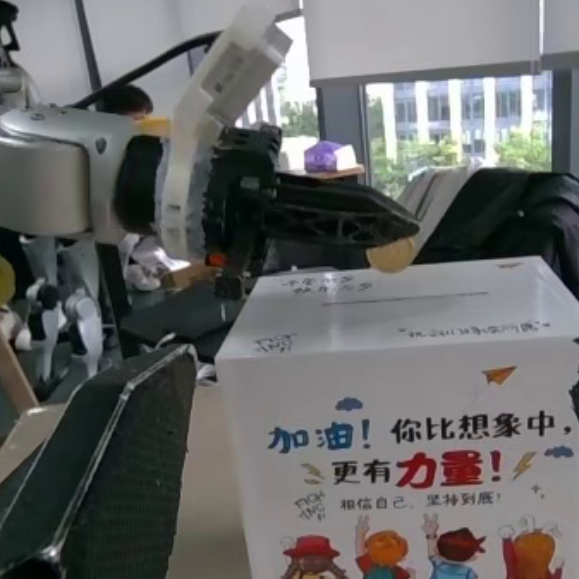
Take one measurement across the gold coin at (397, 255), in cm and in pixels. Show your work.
True span ≈ 2.5 cm
Edges: (370, 264), (414, 250)
Apparent span = √((414 − 370)² + (264 − 250)²) = 46 px
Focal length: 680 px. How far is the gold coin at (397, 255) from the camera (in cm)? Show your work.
Depth = focal length × true span / apparent span = 680 × 2.5 / 46 = 37.0 cm
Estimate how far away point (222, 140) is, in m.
0.306
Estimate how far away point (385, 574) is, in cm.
32.4
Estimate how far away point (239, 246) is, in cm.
32.4
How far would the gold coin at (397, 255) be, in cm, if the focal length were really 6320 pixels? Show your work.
Depth = focal length × true span / apparent span = 6320 × 2.5 / 46 = 343.5 cm
